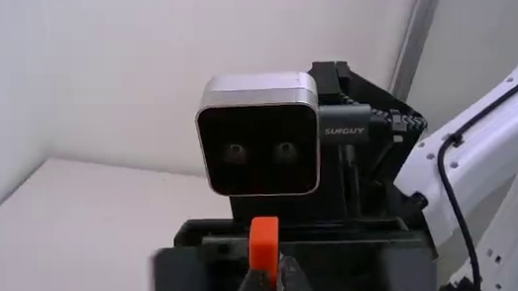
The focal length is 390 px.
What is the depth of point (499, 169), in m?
0.304
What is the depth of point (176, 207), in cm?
82.7
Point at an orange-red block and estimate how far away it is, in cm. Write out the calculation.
Position in the image: (263, 242)
Endpoints: (263, 217), (263, 271)
Size in pixels = 271 - 217 = 54 px
Physical size ≈ 1.1 cm
Depth = focal length · physical size / size in pixels = 390 · 1.1 / 54 = 7.9 cm
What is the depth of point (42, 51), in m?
0.821
